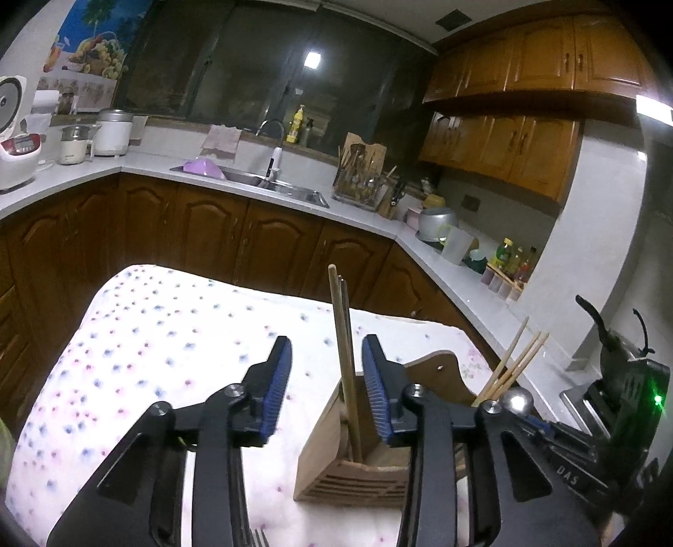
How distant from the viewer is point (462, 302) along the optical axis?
28.16 inches

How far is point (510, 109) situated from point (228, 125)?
1720 mm

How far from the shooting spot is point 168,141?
1323mm

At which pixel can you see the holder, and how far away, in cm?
[370,471], 14.4 cm

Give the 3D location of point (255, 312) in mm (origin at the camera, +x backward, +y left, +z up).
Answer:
(-433, 117, -62)

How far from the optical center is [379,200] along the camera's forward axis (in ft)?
5.273

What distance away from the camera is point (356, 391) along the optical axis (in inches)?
7.29

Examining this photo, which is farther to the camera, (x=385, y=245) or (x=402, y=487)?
(x=385, y=245)

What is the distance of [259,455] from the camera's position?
0.224 meters

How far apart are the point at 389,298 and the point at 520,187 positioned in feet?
2.654

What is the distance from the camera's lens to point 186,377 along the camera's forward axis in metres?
0.275

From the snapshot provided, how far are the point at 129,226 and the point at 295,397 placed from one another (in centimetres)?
125.8

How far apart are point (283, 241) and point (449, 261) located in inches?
31.42

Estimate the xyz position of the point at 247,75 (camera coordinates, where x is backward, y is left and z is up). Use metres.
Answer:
(-1.347, 0.527, 1.396)

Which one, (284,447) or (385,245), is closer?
(284,447)

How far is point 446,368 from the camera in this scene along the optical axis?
18.5 cm

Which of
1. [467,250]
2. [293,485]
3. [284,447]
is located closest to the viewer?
[293,485]

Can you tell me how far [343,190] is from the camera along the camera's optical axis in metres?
1.499
